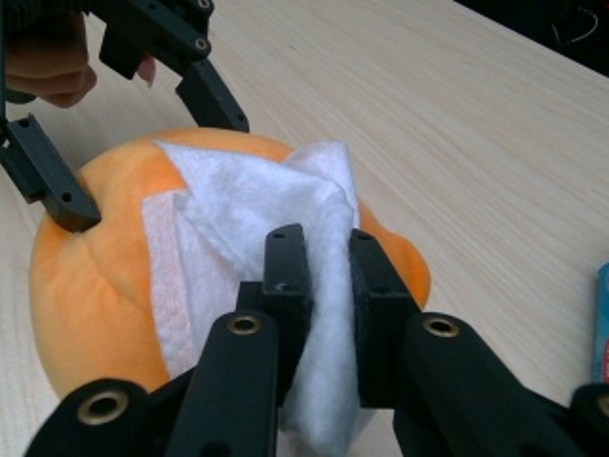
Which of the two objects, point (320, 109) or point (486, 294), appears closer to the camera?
point (486, 294)

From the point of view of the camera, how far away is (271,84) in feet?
1.15

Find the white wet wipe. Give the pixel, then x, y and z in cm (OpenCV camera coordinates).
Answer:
(254,219), at (-1.4, -0.2, 11.1)

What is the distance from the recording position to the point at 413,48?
16.76 inches

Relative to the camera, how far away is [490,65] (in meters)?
0.42

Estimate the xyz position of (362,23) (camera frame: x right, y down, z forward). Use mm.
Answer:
(62, -221, 451)

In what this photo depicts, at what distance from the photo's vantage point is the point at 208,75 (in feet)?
0.62

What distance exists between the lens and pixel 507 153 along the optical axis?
12.87 inches

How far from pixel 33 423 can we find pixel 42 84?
156 mm

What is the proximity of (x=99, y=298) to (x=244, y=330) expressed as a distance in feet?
0.19

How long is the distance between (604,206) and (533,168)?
0.167 feet

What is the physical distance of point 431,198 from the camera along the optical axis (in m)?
0.28

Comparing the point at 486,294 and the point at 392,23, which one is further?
the point at 392,23

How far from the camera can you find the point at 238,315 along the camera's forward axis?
0.232 ft

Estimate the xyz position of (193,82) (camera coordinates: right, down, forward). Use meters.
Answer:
(-0.052, -0.068, 0.190)

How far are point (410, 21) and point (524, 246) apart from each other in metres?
0.32

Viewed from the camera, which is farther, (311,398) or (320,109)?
(320,109)

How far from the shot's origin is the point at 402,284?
77mm
